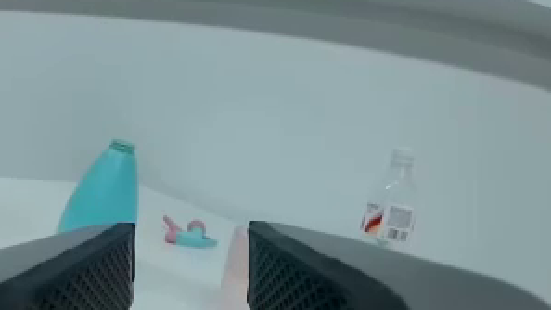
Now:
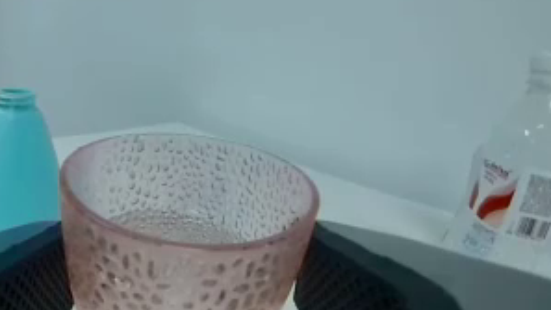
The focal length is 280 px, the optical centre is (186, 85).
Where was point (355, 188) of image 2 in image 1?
hidden
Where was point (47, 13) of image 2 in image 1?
[8, 59]
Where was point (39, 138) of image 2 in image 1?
[133, 172]
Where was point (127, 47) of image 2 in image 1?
[91, 110]
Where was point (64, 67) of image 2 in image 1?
[17, 115]
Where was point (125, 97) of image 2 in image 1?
[81, 155]
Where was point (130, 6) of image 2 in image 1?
[101, 75]
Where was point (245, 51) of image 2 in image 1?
[201, 131]
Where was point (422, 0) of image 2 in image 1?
[336, 109]
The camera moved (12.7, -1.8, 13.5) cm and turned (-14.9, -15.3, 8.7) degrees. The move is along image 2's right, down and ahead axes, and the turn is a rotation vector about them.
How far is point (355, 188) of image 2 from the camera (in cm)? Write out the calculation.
In image 1: hidden, so can't triangulate
Depth by eye ~ 44.8 cm
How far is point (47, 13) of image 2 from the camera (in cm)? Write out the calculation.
In image 1: (8, 59)
Lens distortion: too large to triangulate
Depth by eye ~ 140.9 cm
